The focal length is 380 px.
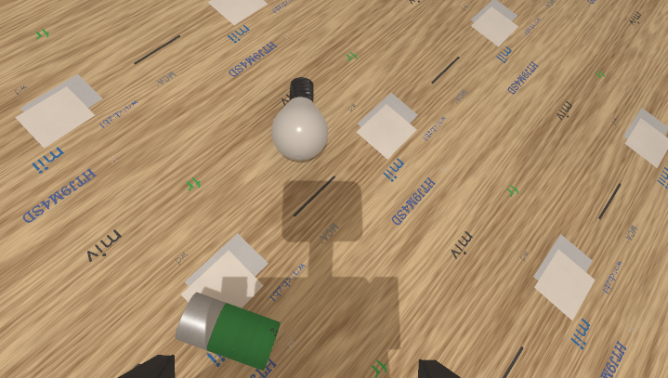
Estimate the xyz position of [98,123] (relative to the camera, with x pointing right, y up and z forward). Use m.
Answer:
(-0.159, 0.044, 0.247)

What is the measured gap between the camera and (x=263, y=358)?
0.194m

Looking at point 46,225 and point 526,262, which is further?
point 526,262

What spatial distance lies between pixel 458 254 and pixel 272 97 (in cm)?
17.3

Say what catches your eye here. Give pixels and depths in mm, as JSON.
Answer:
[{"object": "battery", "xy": [228, 331], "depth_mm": 193}, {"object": "bulb", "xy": [300, 123], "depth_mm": 234}]

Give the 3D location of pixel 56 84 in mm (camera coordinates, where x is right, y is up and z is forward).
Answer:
(-192, 72, 252)

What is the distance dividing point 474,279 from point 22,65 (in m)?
0.342

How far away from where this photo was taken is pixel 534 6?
374 millimetres

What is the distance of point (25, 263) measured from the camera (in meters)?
0.209

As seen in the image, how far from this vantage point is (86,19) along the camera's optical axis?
10.85 inches

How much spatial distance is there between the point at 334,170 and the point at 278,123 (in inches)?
2.12

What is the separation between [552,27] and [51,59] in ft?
1.388

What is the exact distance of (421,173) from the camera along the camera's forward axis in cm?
28.1

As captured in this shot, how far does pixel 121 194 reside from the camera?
23.3 cm

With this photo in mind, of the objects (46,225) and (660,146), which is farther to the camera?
(660,146)

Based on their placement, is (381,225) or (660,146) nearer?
(381,225)

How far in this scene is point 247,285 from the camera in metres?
0.228

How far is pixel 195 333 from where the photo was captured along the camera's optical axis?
19.2cm
